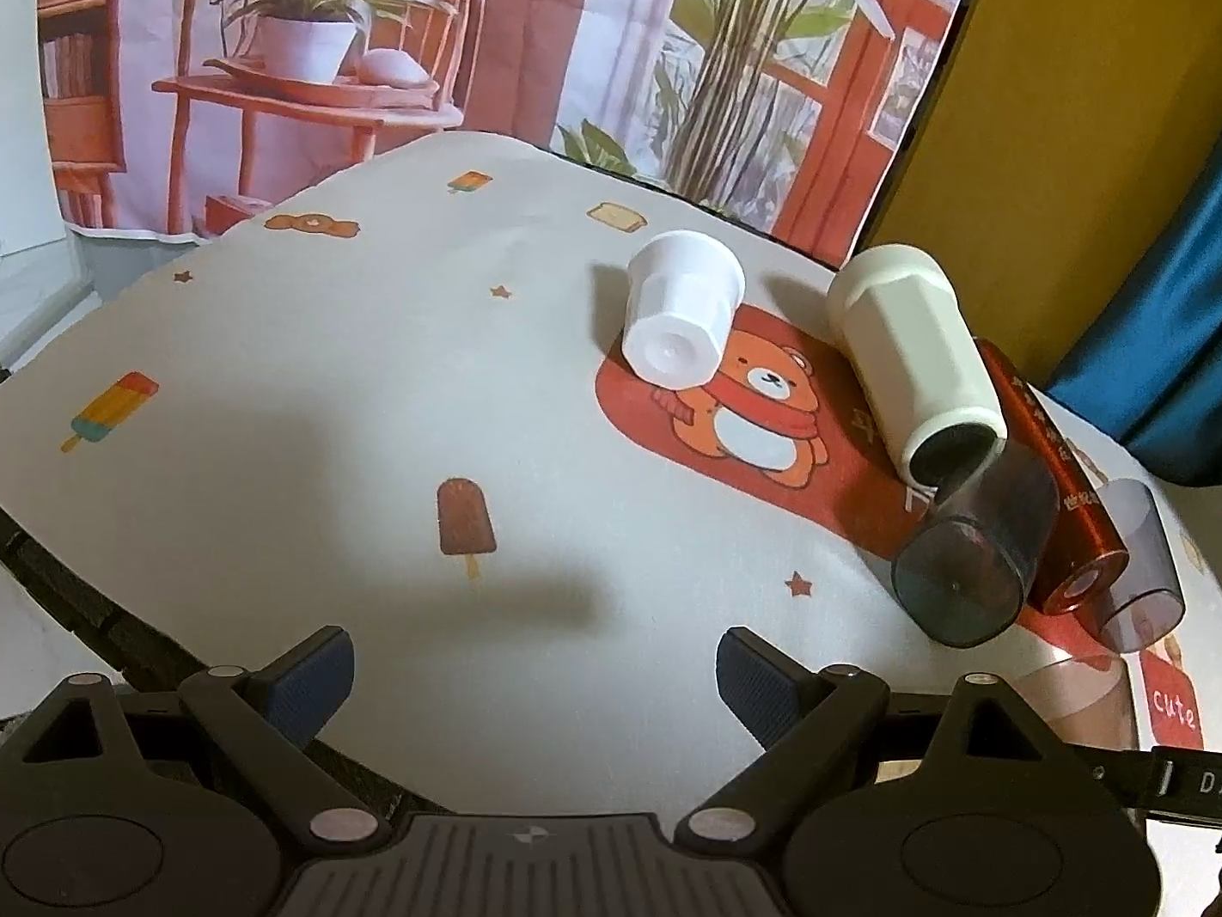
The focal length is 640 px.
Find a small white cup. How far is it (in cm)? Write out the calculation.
Location: (683, 279)
Edges: (629, 291), (730, 328)
Apparent size = sqrt((730 - 629)**2 + (328 - 291)**2) = 108 px
Real size ~ 5.3 cm
Distance from the camera = focal length * real size / apparent size = 640 * 5.3 / 108 = 31.4 cm
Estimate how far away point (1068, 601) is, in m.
0.27
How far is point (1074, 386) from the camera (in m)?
0.46
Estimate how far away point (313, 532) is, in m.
0.22
